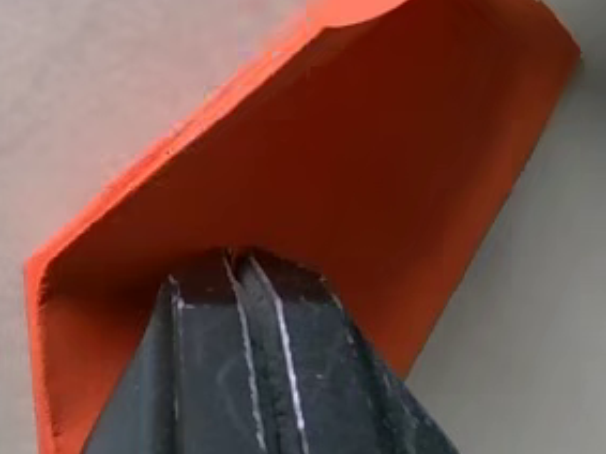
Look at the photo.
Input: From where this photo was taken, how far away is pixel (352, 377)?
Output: 6.9 centimeters
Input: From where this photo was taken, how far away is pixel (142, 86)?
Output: 11.7 centimeters
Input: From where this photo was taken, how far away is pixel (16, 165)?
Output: 10.4 centimeters
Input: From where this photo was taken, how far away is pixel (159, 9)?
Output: 12.6 centimeters
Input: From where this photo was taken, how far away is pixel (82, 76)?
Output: 11.5 centimeters
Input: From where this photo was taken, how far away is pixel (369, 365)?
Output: 7.2 centimeters
